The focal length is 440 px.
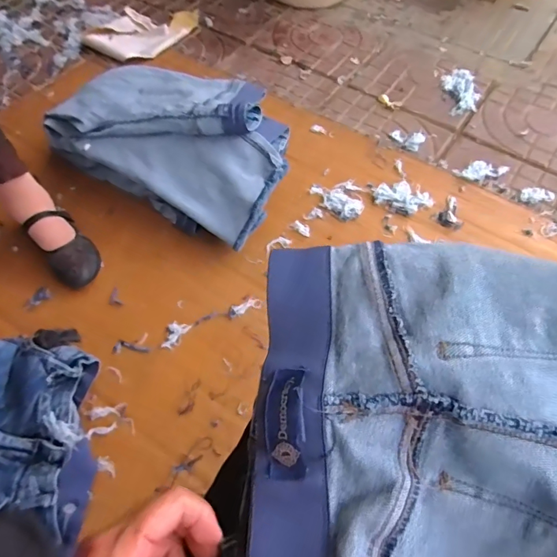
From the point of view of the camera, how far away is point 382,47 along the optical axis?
4.206 feet

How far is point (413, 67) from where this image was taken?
121.6cm

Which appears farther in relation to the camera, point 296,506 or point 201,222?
point 201,222

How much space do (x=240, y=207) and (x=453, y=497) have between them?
648 mm

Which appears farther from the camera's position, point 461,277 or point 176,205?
point 176,205

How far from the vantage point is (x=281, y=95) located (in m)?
1.13

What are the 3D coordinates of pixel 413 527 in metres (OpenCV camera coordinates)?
(0.072, 0.133, 0.237)

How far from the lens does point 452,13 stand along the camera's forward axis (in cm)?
141.4

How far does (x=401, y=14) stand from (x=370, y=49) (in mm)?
257

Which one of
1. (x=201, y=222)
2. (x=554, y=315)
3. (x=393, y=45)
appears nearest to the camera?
(x=554, y=315)

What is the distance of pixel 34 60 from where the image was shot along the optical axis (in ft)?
4.26

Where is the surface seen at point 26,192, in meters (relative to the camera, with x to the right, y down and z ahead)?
(-0.465, -0.158, 0.820)

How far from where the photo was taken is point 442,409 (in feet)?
0.82

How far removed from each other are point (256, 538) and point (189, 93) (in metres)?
0.88

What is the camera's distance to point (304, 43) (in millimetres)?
1293

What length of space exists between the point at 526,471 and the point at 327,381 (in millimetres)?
112

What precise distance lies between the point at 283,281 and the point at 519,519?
0.631 ft

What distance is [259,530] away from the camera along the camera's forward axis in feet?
0.79

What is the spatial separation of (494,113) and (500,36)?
40.7 centimetres

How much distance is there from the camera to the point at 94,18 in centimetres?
138.7

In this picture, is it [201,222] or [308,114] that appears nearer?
[201,222]

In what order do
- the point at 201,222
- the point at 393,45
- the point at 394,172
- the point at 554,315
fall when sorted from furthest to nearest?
the point at 393,45 → the point at 394,172 → the point at 201,222 → the point at 554,315

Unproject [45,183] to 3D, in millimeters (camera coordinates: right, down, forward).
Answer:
(-527, -215, 1005)
